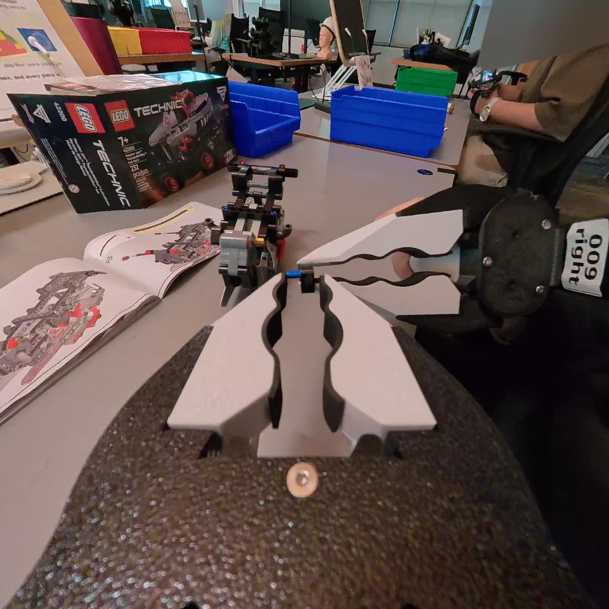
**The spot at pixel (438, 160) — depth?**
64.9 cm.

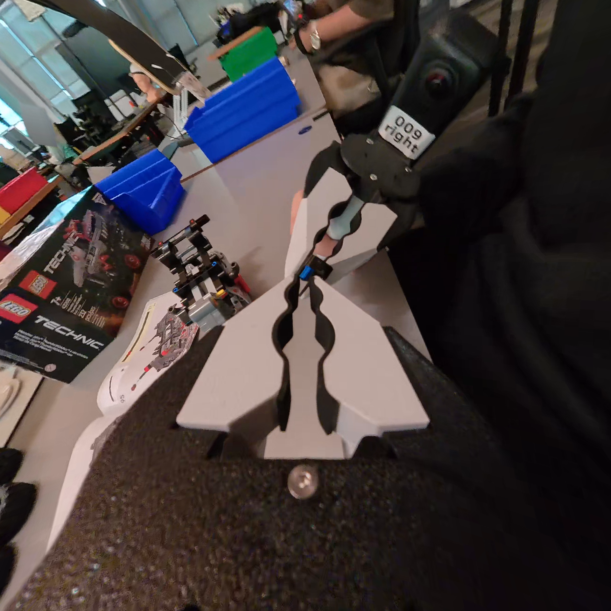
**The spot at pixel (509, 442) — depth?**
19.9 cm.

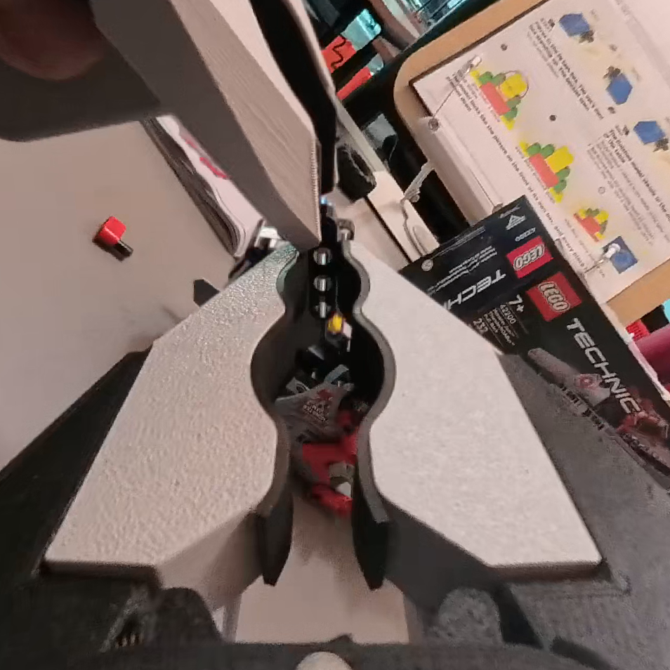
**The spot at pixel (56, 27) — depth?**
8.2 cm.

